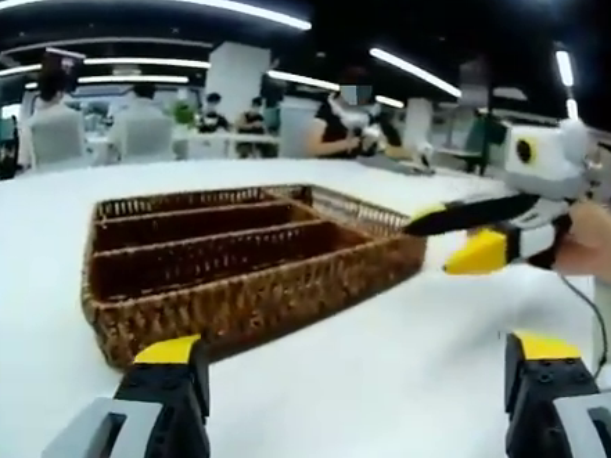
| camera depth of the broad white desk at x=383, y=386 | 16.2 centimeters |
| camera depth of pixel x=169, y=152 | 200.0 centimeters |
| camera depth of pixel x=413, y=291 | 27.7 centimeters |
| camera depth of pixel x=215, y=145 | 242.1 centimeters |
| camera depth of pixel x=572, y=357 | 6.1 centimeters |
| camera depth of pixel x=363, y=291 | 26.4 centimeters |
